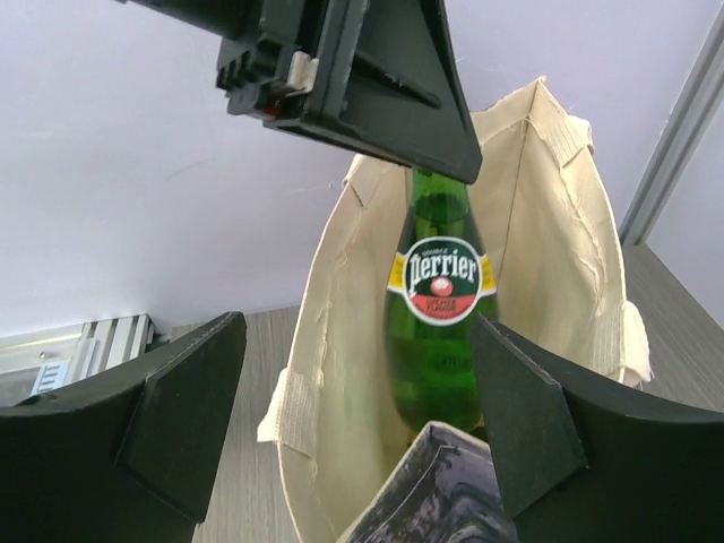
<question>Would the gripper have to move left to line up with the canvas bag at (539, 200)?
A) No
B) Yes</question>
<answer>A</answer>
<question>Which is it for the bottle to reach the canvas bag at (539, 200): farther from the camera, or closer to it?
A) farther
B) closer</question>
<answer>A</answer>
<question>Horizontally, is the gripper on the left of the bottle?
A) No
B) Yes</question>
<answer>B</answer>
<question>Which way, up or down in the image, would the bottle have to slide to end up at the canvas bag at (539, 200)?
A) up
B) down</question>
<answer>A</answer>
